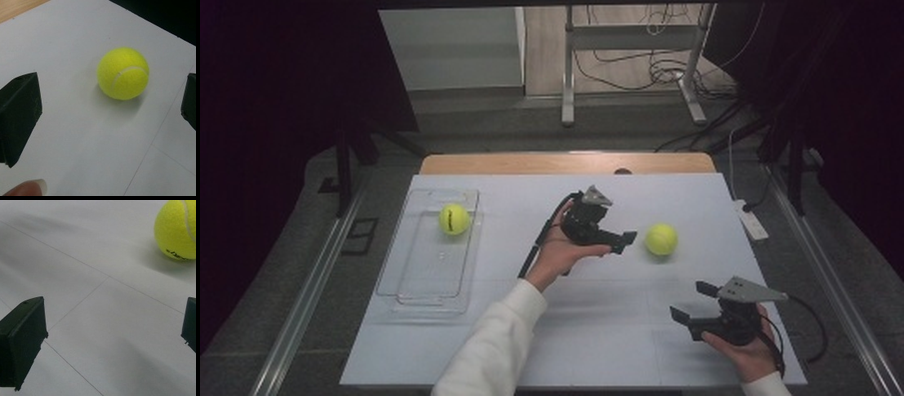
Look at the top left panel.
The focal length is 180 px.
1. Work out how far the tennis ball @ (123, 73) is from the camera's viewpoint. (in inches)
Approximately 7.8 inches
2. What's the grasp width for the tennis ball @ (123, 73) (inches)?
Approximately 2.4 inches
